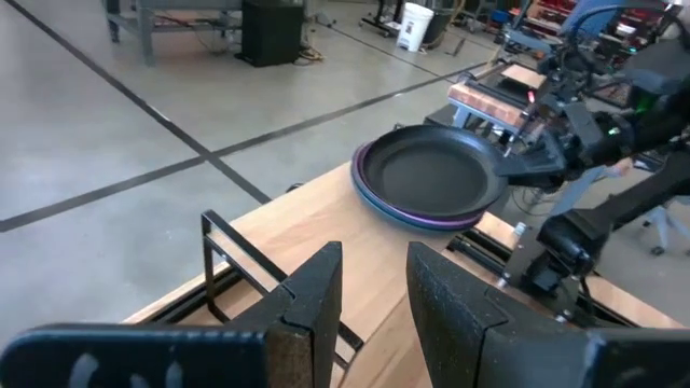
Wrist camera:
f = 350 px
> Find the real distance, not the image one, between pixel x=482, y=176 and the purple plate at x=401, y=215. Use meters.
0.15 metres
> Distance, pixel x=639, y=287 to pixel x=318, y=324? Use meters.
2.78 metres
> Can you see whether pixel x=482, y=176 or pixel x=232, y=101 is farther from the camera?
Pixel x=232, y=101
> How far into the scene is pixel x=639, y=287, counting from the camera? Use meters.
2.12 metres
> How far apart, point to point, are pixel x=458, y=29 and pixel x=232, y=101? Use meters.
4.73 metres
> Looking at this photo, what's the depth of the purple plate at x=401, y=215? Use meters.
0.43 metres
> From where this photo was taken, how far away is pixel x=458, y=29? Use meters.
6.00 metres
